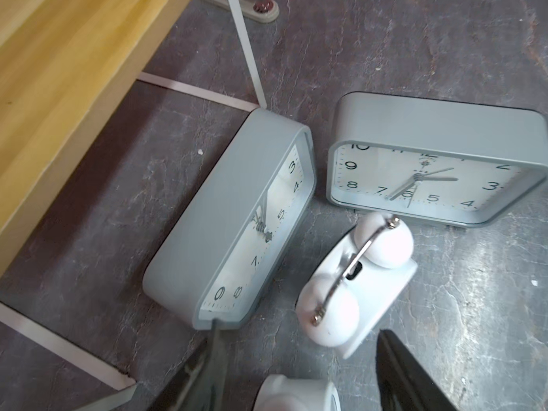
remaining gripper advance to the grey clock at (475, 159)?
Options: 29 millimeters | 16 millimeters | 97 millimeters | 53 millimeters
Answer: 97 millimeters
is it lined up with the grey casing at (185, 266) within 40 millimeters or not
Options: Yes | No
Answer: No
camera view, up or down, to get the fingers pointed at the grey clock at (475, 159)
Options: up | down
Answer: up
